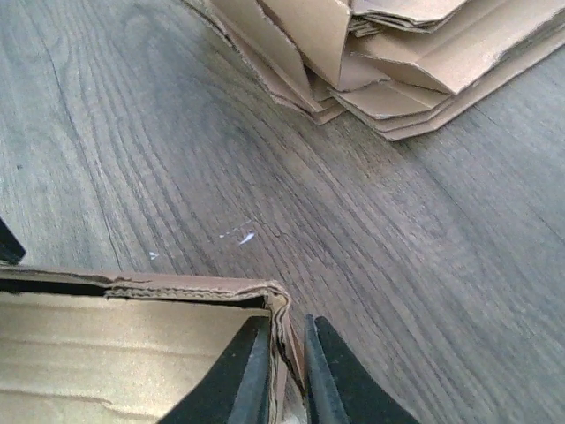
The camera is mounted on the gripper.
I want to know how far the spot at column 312, row 29 is from the camera. Give it in cm.
23.5 centimeters

Depth of the spot at column 387, row 183 from the viewer? Give it in cm.
25.1 centimeters

Which of the spot at column 426, row 88 or the spot at column 518, row 382 is the shorter distance from the camera?
The spot at column 518, row 382

I'd like the distance from the camera to the spot at column 387, row 319. Give it in cm.
20.7 centimeters

Where along the depth axis is the spot at column 478, row 79, counting from the camera? Give it in cm.
27.6 centimeters

